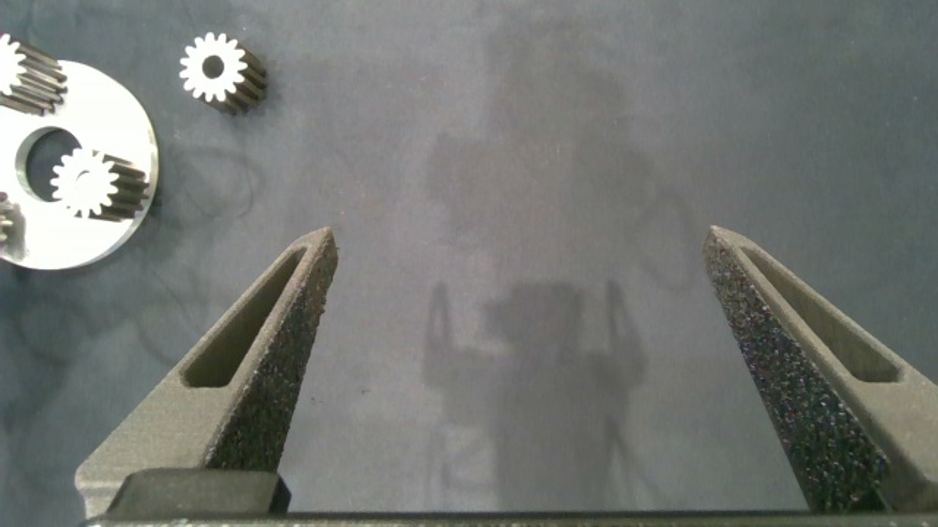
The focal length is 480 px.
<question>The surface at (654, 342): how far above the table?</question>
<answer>0.0 centimetres</answer>
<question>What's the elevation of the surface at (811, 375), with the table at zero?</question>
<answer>20.4 centimetres</answer>
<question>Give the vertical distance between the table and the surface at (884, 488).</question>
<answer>21.8 centimetres</answer>
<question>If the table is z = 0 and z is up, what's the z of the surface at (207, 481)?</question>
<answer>23.1 centimetres</answer>
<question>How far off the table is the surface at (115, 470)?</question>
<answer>23.1 centimetres</answer>
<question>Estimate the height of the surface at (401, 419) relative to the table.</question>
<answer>0.0 centimetres</answer>
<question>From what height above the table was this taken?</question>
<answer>29.3 centimetres</answer>
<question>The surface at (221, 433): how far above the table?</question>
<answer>22.5 centimetres</answer>
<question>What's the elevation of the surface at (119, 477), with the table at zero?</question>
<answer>23.2 centimetres</answer>
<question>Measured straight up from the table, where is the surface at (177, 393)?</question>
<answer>22.0 centimetres</answer>
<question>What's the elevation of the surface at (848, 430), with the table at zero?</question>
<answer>21.2 centimetres</answer>
